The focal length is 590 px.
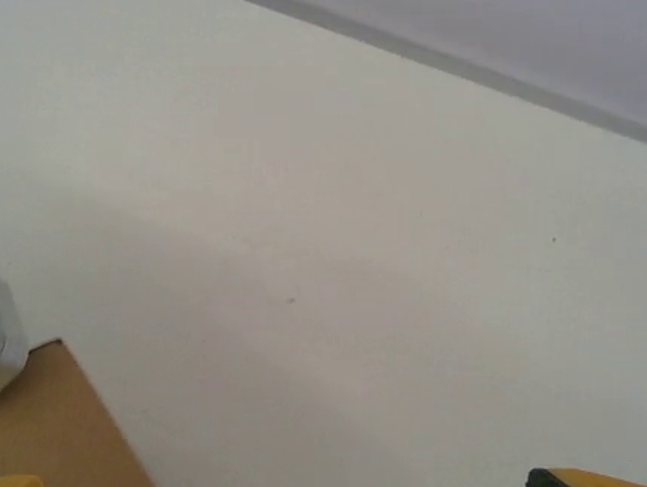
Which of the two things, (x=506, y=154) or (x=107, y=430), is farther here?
(x=506, y=154)

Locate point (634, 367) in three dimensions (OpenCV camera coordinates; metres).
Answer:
(0.172, 0.069, 0.328)

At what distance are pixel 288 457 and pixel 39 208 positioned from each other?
20.8cm

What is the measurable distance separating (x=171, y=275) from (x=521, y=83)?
1.054 ft

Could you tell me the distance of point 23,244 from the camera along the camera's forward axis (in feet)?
1.075

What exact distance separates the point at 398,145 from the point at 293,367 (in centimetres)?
18.0

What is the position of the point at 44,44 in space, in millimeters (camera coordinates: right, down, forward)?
(-205, -146, 427)

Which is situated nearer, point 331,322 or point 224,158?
point 331,322

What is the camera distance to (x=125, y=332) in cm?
30.4

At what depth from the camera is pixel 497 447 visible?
0.958 feet

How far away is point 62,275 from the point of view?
0.319 m

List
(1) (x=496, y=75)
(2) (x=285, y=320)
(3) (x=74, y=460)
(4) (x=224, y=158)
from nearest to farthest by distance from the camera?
(3) (x=74, y=460) → (2) (x=285, y=320) → (4) (x=224, y=158) → (1) (x=496, y=75)

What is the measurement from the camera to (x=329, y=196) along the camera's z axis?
37.4 centimetres

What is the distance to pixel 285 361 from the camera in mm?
306

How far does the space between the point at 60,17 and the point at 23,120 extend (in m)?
0.112

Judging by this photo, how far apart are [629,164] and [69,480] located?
1.338ft

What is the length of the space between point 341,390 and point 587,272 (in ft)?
0.568

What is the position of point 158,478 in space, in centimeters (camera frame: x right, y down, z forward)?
(-7.7, 11.0, 26.4)

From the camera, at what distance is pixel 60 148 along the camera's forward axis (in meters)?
0.372

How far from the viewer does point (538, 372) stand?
0.320 metres

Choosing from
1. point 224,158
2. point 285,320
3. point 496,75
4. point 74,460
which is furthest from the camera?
point 496,75

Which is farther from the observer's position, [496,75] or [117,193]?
[496,75]

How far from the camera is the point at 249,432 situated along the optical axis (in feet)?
0.923
